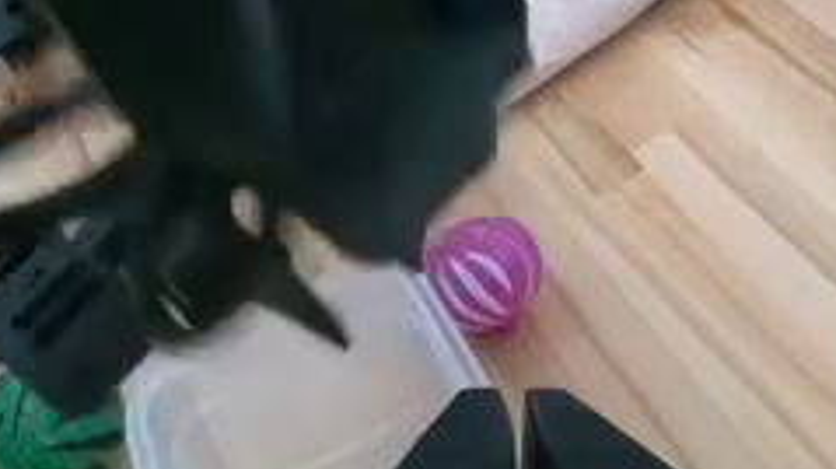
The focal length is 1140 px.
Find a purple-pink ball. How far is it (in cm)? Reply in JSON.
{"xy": [484, 260], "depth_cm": 46.2}
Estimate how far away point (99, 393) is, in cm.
27.9
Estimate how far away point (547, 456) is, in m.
0.089
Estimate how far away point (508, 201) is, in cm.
53.4
